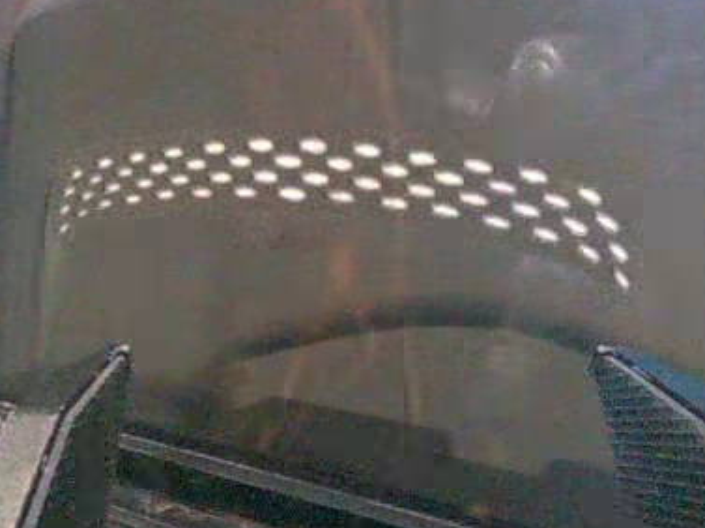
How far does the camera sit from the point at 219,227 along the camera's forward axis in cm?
34.5

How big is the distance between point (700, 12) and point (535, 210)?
0.259ft

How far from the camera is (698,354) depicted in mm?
259

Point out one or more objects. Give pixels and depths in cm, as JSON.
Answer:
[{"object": "raised lid", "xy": [341, 186], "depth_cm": 31.1}]

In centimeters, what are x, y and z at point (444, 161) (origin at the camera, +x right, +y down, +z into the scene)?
(3.4, -3.8, 28.8)

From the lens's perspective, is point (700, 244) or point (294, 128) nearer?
point (700, 244)

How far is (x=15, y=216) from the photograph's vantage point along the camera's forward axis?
40.5 cm

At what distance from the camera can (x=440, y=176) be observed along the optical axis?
0.950 feet

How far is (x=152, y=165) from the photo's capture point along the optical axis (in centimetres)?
35.8

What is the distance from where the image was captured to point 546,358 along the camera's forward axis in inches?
11.26

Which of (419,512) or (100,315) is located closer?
(419,512)

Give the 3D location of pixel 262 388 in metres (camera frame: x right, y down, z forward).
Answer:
(-0.042, 0.058, 0.351)

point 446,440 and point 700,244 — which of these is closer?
point 700,244

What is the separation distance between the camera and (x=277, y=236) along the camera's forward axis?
1.090 feet

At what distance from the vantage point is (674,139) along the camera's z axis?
0.828ft

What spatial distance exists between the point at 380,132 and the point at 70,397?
225 mm

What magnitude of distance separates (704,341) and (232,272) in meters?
0.19

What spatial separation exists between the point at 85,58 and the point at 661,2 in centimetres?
25.5
